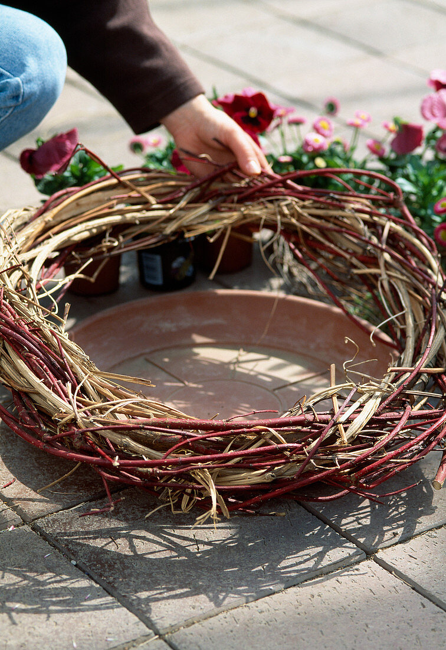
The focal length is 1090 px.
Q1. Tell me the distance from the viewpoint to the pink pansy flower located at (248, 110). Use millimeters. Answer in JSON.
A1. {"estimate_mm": 1254}

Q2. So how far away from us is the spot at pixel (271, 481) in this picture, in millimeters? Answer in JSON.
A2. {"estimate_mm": 896}

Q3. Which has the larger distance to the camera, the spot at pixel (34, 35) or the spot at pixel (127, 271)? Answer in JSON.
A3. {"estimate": "spot at pixel (127, 271)"}

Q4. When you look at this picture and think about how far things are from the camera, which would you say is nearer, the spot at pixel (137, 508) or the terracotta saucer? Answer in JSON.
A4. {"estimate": "spot at pixel (137, 508)"}

